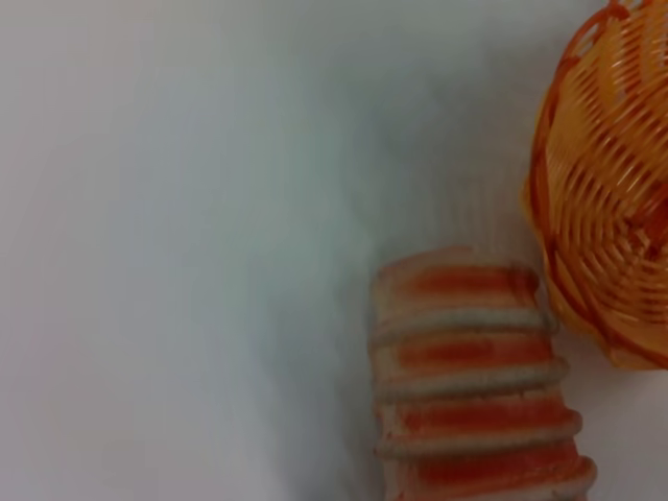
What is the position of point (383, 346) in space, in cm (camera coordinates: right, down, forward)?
(1.7, 2.7, 18.6)

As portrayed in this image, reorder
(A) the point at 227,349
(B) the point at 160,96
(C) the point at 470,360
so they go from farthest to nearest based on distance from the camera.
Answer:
(B) the point at 160,96, (A) the point at 227,349, (C) the point at 470,360

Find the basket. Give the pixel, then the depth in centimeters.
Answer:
[611, 188], 23.0 centimeters

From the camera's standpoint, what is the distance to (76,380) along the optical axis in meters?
0.19

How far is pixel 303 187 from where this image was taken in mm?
226

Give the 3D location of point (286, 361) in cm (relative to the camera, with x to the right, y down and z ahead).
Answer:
(-1.3, 3.5, 20.4)

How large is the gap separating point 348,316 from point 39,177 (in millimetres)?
111

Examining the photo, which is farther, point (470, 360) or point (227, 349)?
point (227, 349)

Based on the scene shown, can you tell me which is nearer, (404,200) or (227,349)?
(227,349)

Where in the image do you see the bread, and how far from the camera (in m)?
(475, 407), 0.172 m

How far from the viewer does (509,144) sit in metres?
0.25

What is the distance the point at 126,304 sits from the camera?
0.20 meters

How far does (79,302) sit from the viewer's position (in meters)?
0.20

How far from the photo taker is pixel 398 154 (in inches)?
9.36

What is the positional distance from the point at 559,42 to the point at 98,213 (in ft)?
0.65

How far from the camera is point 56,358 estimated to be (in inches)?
7.57

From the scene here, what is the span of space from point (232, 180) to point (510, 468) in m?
0.13

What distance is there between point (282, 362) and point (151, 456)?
0.05 meters

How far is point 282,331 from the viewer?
20.7 cm
